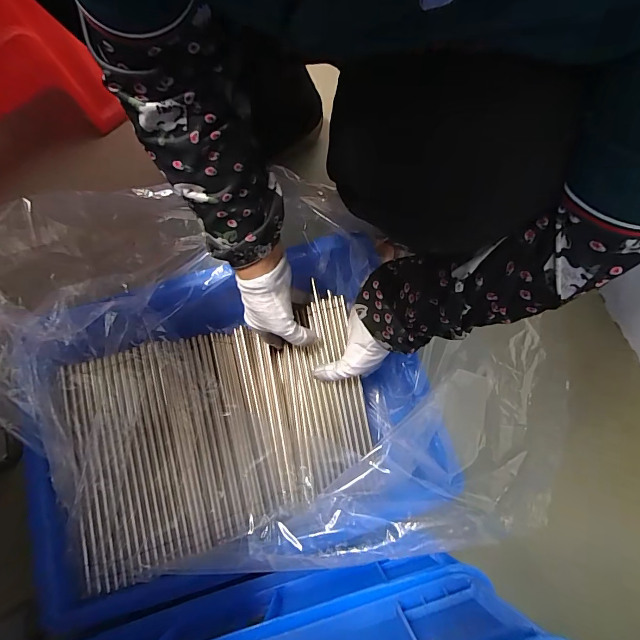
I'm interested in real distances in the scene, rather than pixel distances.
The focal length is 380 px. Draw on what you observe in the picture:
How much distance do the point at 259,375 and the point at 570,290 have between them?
0.337 meters

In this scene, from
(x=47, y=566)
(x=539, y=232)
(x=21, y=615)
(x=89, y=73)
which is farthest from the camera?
(x=89, y=73)

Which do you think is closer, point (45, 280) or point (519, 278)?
point (519, 278)

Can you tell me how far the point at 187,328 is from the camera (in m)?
0.487

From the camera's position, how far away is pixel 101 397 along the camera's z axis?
1.311 ft

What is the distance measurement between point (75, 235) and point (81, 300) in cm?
7.5

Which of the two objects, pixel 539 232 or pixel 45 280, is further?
pixel 45 280

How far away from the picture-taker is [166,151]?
0.961ft

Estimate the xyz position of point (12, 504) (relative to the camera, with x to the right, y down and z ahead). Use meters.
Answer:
(-0.390, 0.233, 0.460)

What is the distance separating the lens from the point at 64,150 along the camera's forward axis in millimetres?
627

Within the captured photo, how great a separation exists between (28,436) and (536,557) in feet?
2.259

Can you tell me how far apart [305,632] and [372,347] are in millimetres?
237

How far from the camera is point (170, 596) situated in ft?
1.089

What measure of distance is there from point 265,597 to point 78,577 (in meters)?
0.182

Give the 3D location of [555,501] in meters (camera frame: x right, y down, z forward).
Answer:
(0.365, 0.282, 0.578)

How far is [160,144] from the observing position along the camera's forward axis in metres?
0.289

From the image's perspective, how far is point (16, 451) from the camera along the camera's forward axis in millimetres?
462

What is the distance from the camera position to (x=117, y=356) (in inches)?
16.37

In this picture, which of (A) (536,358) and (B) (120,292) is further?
(B) (120,292)

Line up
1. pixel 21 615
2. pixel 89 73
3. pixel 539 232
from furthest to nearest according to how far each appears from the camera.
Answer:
pixel 89 73 > pixel 21 615 > pixel 539 232

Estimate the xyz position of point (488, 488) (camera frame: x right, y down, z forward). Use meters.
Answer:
(0.142, 0.143, 0.316)

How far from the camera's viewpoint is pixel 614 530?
51.4 centimetres

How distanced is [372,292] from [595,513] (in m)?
0.493
